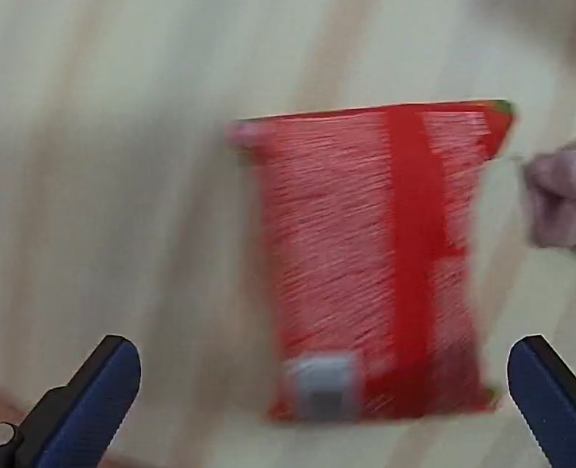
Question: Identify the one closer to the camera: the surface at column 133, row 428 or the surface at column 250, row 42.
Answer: surface at column 250, row 42

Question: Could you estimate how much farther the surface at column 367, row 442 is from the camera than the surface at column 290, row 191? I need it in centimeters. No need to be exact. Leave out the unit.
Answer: 3

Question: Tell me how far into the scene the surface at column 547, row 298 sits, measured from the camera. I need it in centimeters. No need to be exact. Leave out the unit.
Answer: 14

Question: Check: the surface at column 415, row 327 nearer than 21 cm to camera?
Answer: yes

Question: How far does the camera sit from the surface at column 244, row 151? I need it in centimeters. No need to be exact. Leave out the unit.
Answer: 13

